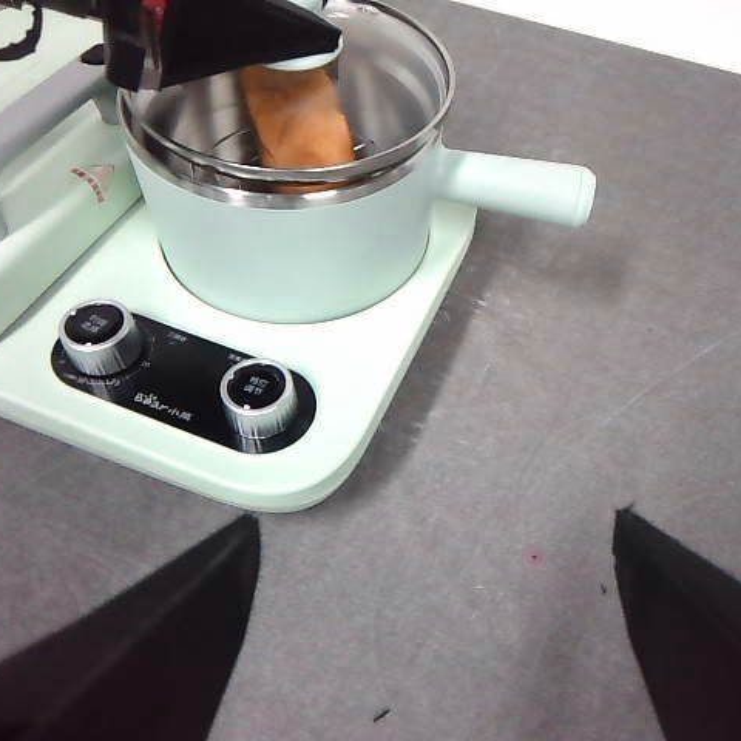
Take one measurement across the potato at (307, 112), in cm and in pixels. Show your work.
Physical size ≈ 4.4 cm
Opposite edges: (252, 124), (340, 106)
Apparent size = sqrt((340 - 252)^2 + (124 - 106)^2) = 90 px
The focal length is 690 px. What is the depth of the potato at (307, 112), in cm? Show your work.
Distance from the camera = focal length * physical size / apparent size = 690 * 4.4 / 90 = 33.7 cm
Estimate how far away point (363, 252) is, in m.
0.340
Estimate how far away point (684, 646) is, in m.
0.094
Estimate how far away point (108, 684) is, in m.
0.076
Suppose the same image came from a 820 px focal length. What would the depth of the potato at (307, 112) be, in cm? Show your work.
Distance from the camera = focal length * physical size / apparent size = 820 * 4.4 / 90 = 40.1 cm
